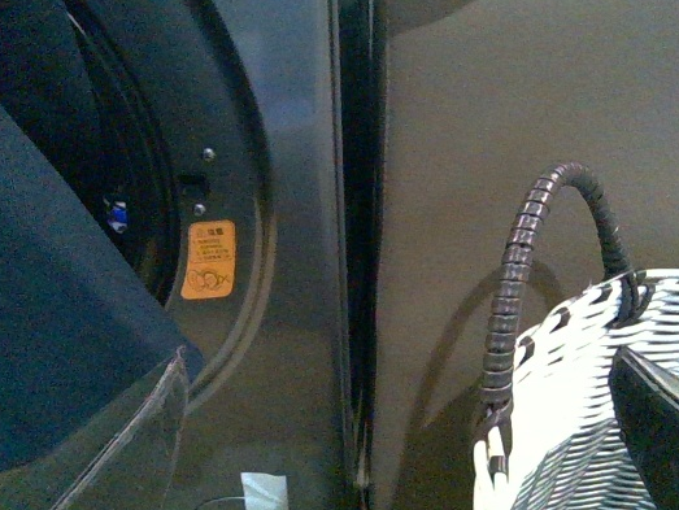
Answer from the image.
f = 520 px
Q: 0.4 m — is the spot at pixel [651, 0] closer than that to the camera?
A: yes
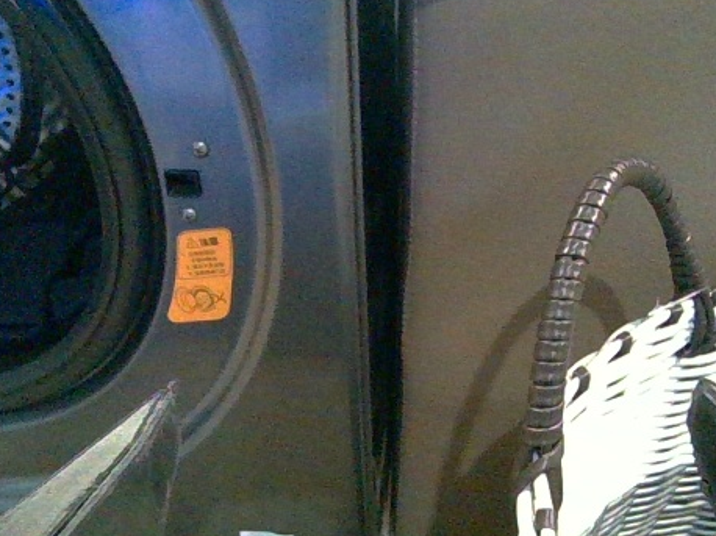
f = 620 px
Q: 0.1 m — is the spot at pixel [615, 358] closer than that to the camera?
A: no
